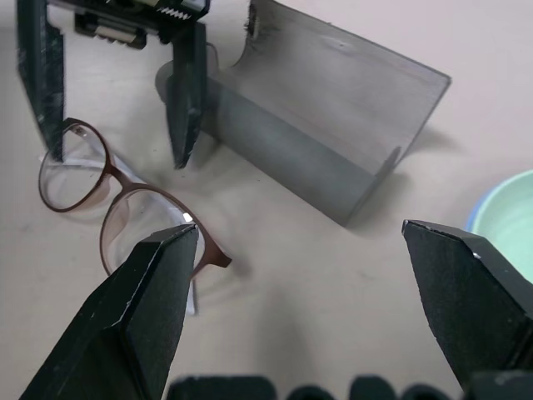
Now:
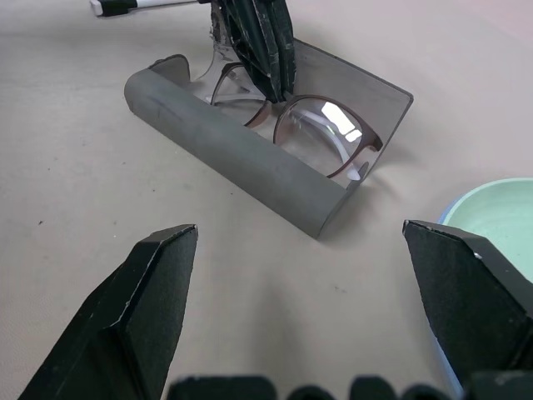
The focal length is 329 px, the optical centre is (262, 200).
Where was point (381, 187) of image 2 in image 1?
[414, 174]
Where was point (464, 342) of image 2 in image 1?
on the gripper
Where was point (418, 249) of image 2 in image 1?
on the gripper
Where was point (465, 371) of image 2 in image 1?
on the gripper
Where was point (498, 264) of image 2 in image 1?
on the gripper
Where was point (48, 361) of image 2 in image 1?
on the gripper
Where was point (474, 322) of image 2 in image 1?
on the gripper
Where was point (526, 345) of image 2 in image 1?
on the gripper
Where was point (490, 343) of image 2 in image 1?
on the gripper
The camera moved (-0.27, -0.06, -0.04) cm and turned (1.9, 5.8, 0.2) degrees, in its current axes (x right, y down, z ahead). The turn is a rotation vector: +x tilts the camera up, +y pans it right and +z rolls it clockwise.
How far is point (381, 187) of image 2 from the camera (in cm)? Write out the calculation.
Same point in image 1: (414, 174)
Lens distortion: small
Corrected for the turn = (414, 174) rotated by (-1.9, -5.8, -0.2) degrees = (375, 185)
Shift in x = 375 − 381 = -6 px, too small to triangulate
Depth by eye ≈ 14.4 cm
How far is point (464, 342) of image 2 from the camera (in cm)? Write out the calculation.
Same point in image 1: it moves with the camera, so can't triangulate
Depth by eye ≈ 6.8 cm
